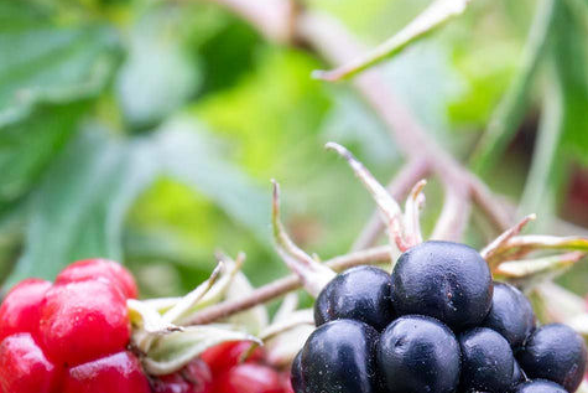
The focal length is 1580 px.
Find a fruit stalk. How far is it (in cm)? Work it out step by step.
Position in the image: (285, 285)
Opposite edges: (183, 322), (389, 248)
Size in pixels = √((389 − 183)² + (322 − 248)²) = 219 px
True size ≈ 1.7 cm
Depth = focal length × true size / size in pixels = 1580 × 1.7 / 219 = 12.3 cm
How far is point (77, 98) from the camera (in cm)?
15.3
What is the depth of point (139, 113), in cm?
17.2
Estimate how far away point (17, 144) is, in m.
0.15
